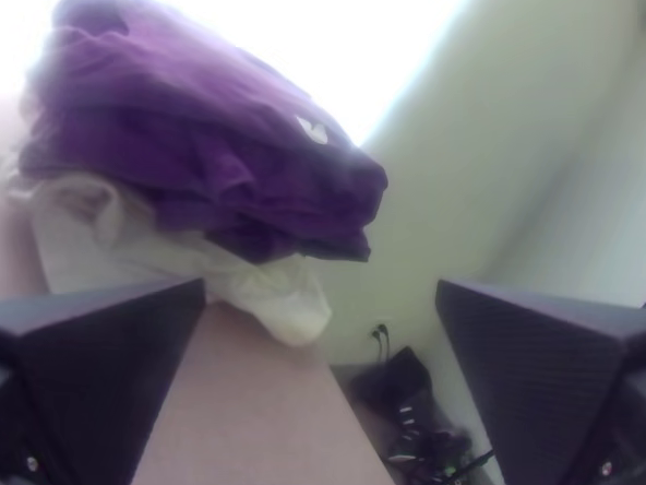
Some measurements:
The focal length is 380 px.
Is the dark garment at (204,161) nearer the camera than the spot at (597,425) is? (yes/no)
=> no
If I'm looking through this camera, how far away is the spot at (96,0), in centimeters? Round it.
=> Looks like 24 cm.
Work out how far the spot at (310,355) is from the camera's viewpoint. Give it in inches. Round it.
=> About 12 in from the camera.
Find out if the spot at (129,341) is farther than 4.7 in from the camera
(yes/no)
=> no
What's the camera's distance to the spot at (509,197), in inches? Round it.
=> It's about 47 in away.
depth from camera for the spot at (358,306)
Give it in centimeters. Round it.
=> It's roughly 123 cm from the lens.
